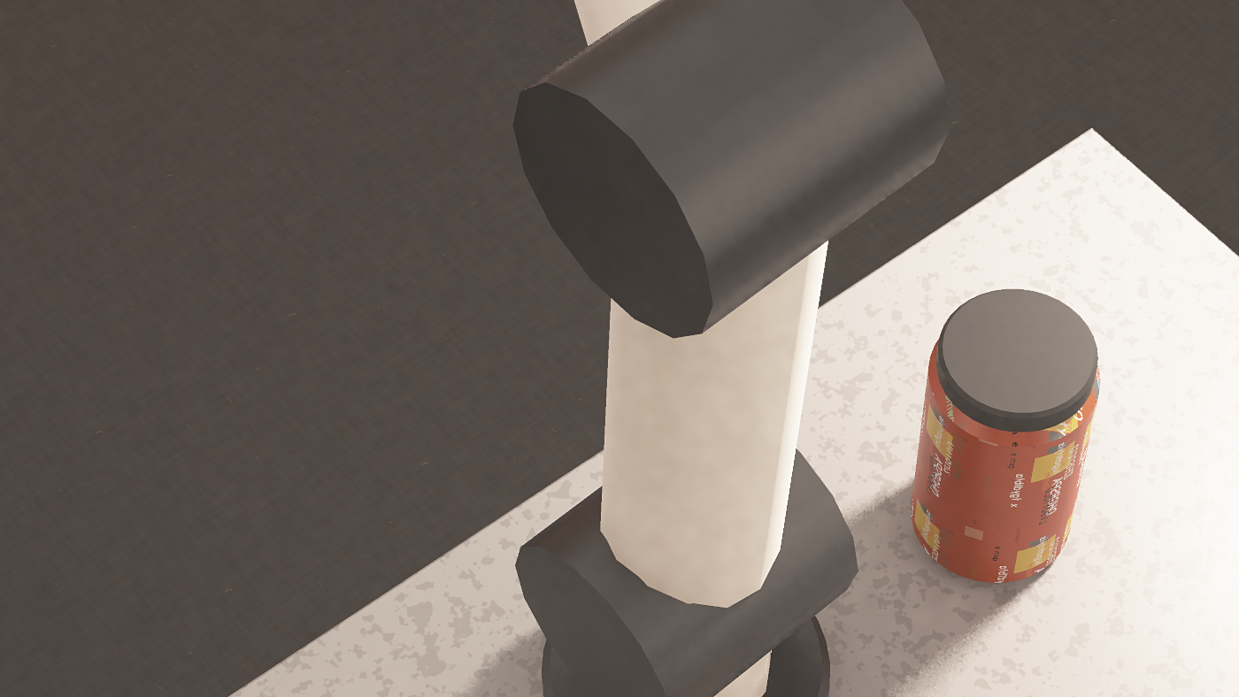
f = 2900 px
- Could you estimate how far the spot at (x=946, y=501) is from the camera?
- Approx. 139 cm.
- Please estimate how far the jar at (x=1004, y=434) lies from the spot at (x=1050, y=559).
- Approx. 13 cm.
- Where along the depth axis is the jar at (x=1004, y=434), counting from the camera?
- Approx. 133 cm.
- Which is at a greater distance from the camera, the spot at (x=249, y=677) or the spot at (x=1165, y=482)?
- The spot at (x=249, y=677).
